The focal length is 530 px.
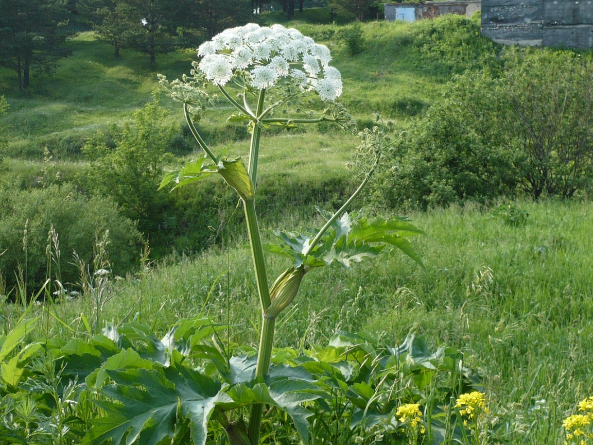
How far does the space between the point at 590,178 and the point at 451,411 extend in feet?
46.4

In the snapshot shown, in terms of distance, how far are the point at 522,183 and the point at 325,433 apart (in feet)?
45.5

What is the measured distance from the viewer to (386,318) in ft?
15.7

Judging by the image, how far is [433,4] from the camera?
49281 millimetres

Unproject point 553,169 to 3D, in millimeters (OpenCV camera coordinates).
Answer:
(6966, -1446, 14289)

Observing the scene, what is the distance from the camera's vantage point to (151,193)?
807 inches

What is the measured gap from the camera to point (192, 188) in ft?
68.9

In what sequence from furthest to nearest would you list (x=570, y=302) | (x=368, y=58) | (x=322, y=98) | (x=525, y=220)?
(x=368, y=58) > (x=525, y=220) > (x=570, y=302) > (x=322, y=98)

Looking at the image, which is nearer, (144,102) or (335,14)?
(144,102)

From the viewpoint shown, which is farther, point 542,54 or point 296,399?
point 542,54

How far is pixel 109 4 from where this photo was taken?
156 ft

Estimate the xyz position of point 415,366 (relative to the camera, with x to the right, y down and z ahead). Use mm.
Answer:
(503, 612, 2230)

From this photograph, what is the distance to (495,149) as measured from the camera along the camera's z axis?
47.2 feet

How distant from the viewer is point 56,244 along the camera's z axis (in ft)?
9.52

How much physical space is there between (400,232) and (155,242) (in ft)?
60.4

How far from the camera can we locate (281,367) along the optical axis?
2088 millimetres

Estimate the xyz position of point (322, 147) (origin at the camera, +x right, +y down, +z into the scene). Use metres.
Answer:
(1.28, -3.68, 25.86)

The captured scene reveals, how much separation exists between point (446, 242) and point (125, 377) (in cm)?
668

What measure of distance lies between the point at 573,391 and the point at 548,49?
114 feet

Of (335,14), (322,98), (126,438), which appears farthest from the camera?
(335,14)

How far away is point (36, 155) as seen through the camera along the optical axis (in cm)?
2670

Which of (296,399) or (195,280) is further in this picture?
(195,280)

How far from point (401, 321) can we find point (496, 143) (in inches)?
476
